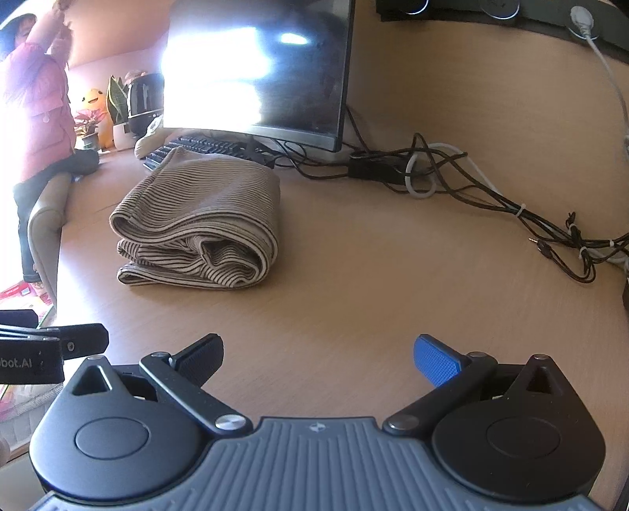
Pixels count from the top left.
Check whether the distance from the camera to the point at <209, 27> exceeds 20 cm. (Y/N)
Y.
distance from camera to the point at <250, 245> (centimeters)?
Approximately 25.2 cm.
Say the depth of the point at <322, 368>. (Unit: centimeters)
Approximately 20.2 cm.
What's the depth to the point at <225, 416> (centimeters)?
Approximately 6.1 cm.
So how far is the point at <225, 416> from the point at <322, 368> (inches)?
Approximately 5.8 in.
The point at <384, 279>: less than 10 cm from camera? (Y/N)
N.
